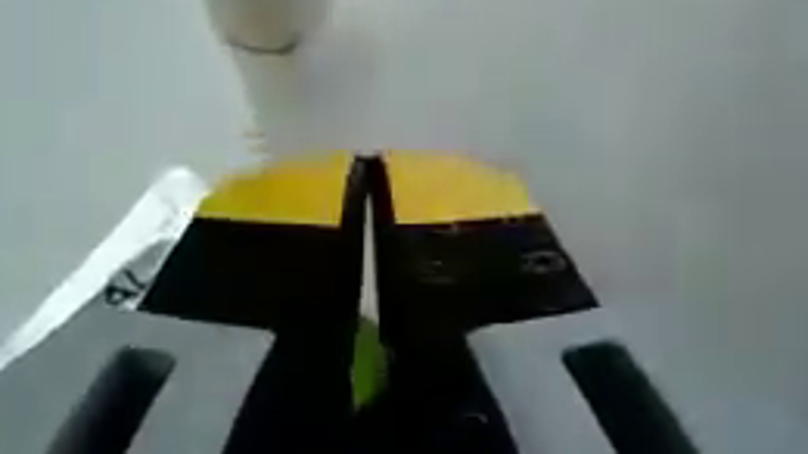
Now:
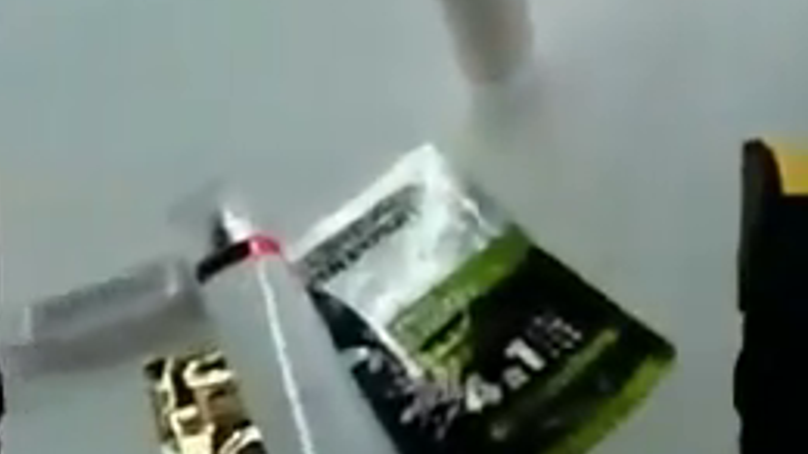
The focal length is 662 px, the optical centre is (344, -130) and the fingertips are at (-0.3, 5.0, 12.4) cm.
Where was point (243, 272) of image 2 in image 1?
out of view
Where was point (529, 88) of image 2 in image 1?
[336, 51]
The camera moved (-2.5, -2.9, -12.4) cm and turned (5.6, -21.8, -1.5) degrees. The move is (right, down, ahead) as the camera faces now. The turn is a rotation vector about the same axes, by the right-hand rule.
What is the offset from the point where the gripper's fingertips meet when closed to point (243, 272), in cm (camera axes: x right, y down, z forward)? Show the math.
In image 1: out of view, so can't triangulate
Depth ≈ 22.8 cm
Right of the camera ≈ -4.0 cm
Down from the camera ≈ 16.1 cm
From the fingertips = (right, down, depth) - fingertips = (-4.0, 16.1, 22.8) - (-0.3, 5.0, 12.4) = (-3.7, 11.1, 10.4) cm
Would closing now pinch that exact spot? no
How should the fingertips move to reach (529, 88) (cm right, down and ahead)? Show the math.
In image 1: (336, 51)
Lens distortion: too large to triangulate
Depth ≈ 31.0 cm
Right of the camera ≈ 9.3 cm
Down from the camera ≈ 10.9 cm
From the fingertips = (right, down, depth) - fingertips = (9.3, 10.9, 31.0) - (-0.3, 5.0, 12.4) = (9.6, 5.9, 18.6) cm
Would closing now pinch that exact spot? no
